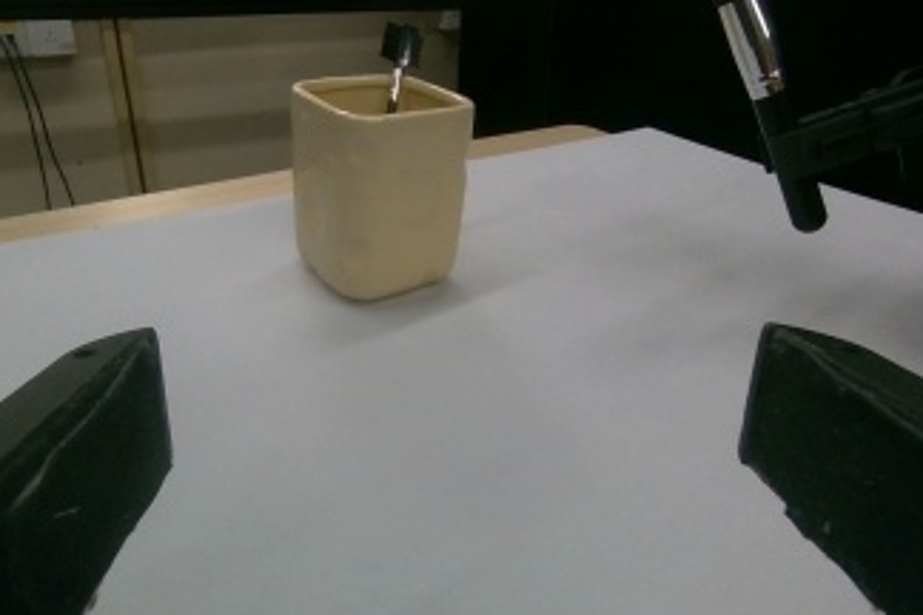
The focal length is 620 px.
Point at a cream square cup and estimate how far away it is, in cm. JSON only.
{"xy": [377, 160], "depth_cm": 30.6}
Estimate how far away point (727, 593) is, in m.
0.212
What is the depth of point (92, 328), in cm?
32.3
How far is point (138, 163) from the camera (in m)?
1.488
